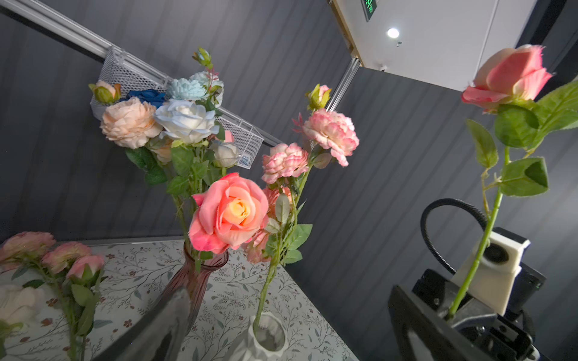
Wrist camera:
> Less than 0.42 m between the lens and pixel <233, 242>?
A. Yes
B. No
A. Yes
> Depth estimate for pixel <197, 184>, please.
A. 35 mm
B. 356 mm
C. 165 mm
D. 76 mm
B. 356 mm
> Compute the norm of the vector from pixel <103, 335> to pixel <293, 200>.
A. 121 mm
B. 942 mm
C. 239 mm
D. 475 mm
D. 475 mm
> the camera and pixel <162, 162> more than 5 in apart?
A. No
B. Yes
B. Yes
